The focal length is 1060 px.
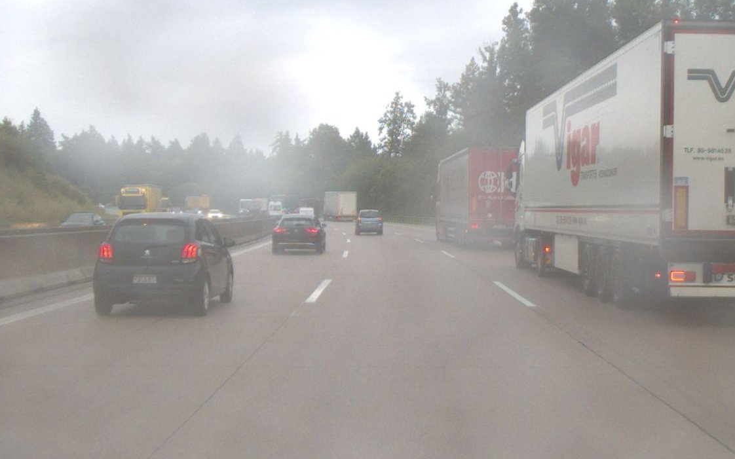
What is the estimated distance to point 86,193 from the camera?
45.0ft

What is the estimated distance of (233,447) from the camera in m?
6.98

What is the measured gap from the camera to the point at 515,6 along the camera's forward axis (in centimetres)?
4046

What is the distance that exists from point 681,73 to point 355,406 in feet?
23.3

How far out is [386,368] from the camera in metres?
10.5

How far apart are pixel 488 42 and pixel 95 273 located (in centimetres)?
2914

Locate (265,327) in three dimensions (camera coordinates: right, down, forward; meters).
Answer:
(-1.34, 1.23, 14.09)

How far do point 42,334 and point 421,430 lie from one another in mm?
7305

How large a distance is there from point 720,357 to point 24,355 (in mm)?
7366

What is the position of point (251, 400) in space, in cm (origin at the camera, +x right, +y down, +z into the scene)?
(-94, 133, 874)

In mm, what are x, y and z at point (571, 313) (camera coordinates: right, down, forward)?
(2644, 1036, 13607)

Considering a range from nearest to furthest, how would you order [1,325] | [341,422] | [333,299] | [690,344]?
[341,422]
[690,344]
[1,325]
[333,299]

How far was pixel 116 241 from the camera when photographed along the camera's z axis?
1377cm

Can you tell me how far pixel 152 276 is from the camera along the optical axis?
13.8m

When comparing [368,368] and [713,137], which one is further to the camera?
[713,137]

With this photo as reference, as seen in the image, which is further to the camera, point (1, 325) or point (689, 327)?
point (1, 325)

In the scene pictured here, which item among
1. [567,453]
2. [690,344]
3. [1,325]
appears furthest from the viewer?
[1,325]

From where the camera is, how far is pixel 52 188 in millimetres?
13601

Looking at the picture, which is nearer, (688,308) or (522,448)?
(522,448)

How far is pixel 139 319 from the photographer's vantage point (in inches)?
542

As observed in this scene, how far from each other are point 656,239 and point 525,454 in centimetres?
783

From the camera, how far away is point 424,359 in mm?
10989

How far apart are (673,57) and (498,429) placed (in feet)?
24.2
